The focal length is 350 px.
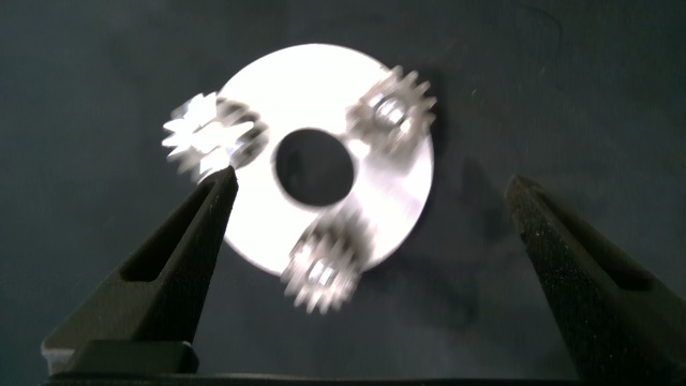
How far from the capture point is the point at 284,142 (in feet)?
0.657

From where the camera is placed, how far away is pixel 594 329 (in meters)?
0.079

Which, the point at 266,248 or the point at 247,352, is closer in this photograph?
the point at 266,248

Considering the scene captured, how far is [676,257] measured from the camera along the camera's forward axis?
0.207 meters

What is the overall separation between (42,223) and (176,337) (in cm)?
22.3

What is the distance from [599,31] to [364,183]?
0.149 m

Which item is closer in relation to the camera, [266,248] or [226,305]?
[266,248]

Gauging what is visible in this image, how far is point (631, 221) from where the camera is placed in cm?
20.4

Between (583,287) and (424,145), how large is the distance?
0.399 ft

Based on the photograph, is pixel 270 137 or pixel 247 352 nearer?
pixel 270 137

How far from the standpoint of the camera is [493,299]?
221 mm

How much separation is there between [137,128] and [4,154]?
0.309 feet

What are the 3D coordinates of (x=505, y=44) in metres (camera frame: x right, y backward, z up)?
(0.088, -0.187, 0.080)

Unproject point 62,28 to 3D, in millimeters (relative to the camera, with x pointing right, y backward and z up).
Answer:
(-164, -202, 96)

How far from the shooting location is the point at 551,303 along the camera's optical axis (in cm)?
9.8

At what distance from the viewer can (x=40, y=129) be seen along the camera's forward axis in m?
0.216

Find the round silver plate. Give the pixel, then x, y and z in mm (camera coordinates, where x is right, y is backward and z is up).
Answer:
[402, 204], at (35, -202, -7)

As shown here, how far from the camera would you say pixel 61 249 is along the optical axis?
23.4 centimetres
